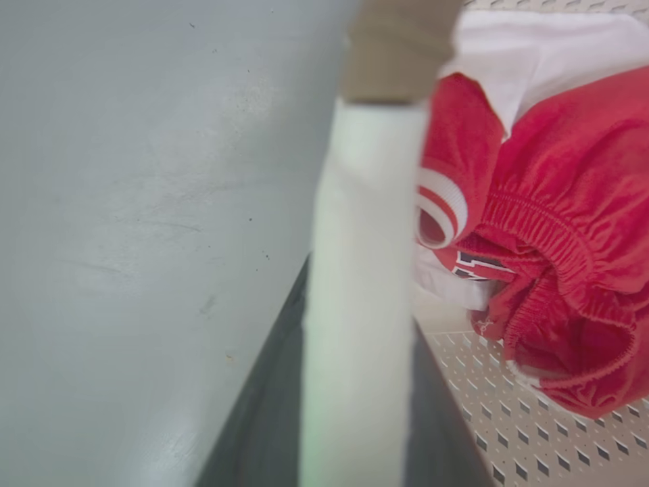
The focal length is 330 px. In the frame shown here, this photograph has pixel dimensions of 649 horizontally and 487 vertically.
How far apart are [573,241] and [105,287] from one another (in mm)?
300

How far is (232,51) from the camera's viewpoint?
0.595ft

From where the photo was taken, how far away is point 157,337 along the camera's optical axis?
0.27 m

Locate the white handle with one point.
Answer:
(362,202)

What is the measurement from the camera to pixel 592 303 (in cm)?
17.9

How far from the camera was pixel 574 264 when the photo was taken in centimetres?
16.6

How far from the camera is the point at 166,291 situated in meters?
0.25

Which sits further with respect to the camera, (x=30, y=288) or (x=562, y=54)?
(x=30, y=288)

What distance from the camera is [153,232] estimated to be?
0.23 m

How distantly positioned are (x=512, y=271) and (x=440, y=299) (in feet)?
0.17

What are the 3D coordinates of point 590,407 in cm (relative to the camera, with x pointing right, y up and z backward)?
(16.9, -10.5, -19.4)

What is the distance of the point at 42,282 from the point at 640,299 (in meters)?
0.40

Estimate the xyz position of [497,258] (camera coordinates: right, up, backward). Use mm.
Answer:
(105, -9, -193)

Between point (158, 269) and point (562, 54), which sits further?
point (158, 269)

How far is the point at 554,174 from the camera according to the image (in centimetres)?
15.6

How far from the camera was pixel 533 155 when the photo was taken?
0.514ft

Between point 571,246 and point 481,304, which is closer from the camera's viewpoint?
point 571,246

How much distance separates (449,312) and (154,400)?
0.820ft
